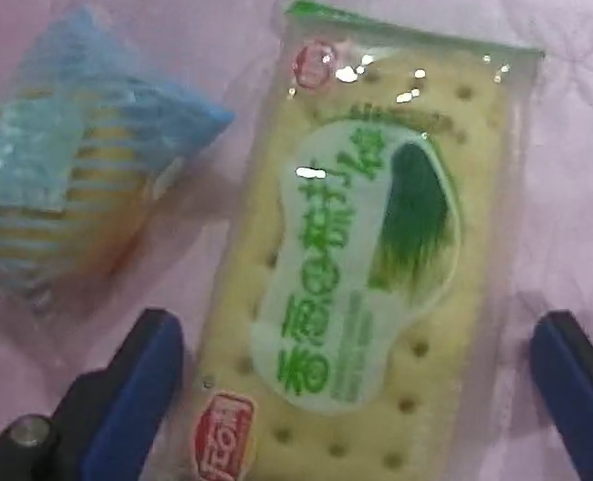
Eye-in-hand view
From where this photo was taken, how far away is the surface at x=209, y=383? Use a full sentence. The z-distance from the camera to the surface at x=209, y=383 is 109 millimeters.
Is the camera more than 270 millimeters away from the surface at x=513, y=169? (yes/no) No.
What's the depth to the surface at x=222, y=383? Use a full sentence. Seen from the camera, the surface at x=222, y=383 lies at a depth of 107 millimeters.
